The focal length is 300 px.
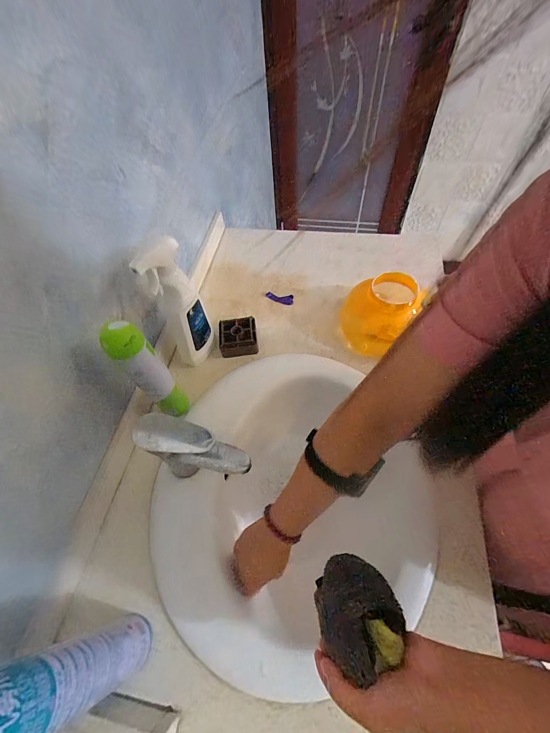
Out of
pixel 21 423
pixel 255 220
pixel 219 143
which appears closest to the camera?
pixel 21 423

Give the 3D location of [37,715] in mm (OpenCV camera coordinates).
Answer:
(-179, 262, 233)

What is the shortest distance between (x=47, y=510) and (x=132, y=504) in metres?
0.124

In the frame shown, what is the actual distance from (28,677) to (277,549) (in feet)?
0.951

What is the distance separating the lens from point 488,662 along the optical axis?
25.9 centimetres

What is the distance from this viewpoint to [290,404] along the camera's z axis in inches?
24.55

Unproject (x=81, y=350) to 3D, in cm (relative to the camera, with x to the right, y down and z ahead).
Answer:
(-26.5, -2.3, 41.6)

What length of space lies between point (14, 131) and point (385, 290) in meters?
0.661

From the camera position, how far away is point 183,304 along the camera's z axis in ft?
1.729

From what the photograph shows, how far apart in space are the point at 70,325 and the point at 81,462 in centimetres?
21.1

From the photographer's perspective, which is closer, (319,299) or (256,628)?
(256,628)

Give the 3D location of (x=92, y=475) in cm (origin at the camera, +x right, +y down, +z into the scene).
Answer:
(-28.7, 17.1, 48.1)

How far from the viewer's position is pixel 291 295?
2.469ft

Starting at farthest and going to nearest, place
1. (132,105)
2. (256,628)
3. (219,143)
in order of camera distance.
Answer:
(219,143), (132,105), (256,628)

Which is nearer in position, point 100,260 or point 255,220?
point 100,260

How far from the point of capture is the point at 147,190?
21.74 inches

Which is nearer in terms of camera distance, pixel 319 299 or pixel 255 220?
pixel 319 299

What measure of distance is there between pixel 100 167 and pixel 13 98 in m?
0.127

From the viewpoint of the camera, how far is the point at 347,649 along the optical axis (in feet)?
0.879

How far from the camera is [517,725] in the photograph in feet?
0.745

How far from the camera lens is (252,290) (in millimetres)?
760

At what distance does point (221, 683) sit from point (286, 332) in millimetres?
572

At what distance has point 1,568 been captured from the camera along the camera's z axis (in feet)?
1.172
